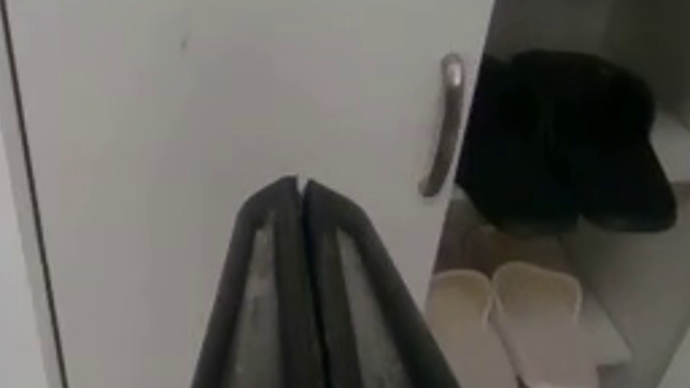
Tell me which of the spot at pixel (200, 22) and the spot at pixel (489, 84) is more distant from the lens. spot at pixel (489, 84)
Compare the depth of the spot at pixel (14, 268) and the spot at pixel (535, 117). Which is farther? spot at pixel (14, 268)
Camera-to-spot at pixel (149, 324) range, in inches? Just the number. 19.0
